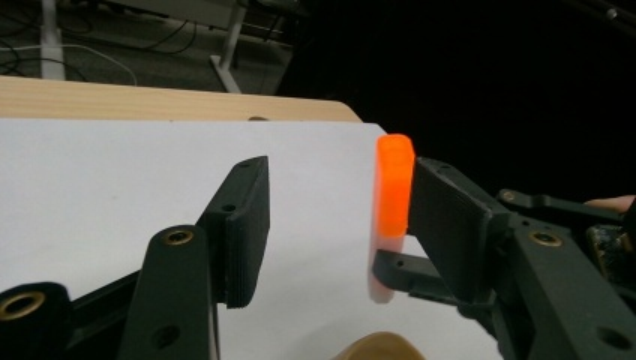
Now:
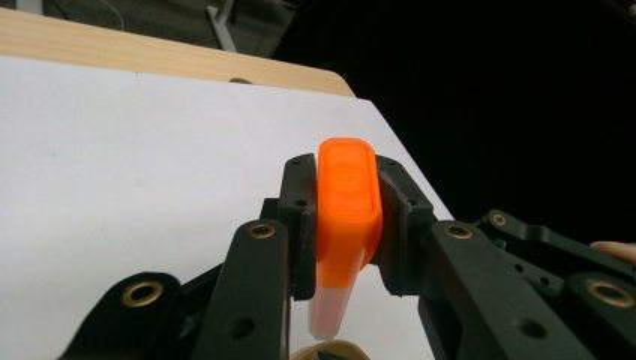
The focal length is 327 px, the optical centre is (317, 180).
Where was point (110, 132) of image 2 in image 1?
[154, 175]
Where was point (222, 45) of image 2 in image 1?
[227, 89]
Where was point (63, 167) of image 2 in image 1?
[121, 208]
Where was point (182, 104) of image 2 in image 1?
[211, 144]
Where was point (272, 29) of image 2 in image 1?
[272, 69]
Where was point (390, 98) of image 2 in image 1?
[393, 120]
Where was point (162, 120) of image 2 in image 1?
[197, 160]
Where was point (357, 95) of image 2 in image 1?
[363, 120]
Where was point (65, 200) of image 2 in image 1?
[126, 237]
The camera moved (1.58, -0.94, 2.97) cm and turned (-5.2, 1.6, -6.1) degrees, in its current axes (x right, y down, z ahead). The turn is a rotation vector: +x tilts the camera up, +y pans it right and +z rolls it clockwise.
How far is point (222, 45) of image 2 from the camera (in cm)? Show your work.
Same point in image 1: (227, 89)
Lens distortion: small
Corrected for the turn = (227, 89) rotated by (5.2, -1.6, 6.1) degrees = (226, 45)
Disparity in x = 226 - 222 = 4 px, too small to triangulate
Estimated depth: about 153.2 cm
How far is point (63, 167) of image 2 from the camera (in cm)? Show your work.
Same point in image 1: (121, 208)
Lens distortion: small
Corrected for the turn = (121, 208) rotated by (5.2, -1.6, 6.1) degrees = (108, 157)
Disparity in x = 108 - 63 = 45 px
Pixels from centre = 108 - 317 = -209 px
Depth = (focal length * move right - pixels from centre * move ahead) / disparity = (327 * 1.58 - (-209) * 2.97) / 45 = (516.66 - (-620.73)) / 45 = 1137.39 / 45 = 25.3 cm
